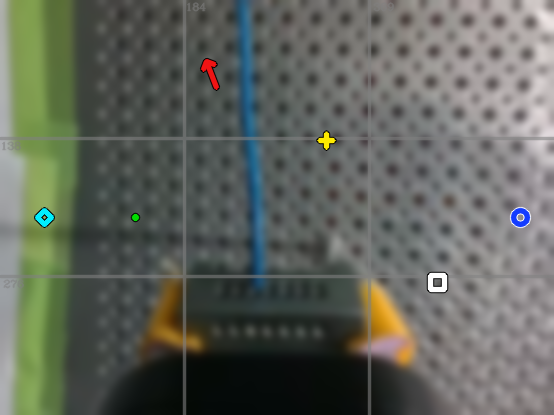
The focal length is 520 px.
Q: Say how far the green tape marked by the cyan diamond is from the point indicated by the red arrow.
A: 17.3cm
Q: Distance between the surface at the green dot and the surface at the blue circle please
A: 27.5cm
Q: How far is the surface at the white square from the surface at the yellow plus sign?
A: 13.0cm
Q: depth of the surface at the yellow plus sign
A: 37.0cm
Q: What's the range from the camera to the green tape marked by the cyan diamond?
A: 40.0cm
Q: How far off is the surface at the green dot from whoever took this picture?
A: 39.2cm
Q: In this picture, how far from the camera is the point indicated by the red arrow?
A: 37.2cm
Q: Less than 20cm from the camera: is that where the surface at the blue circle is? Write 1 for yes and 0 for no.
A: 0
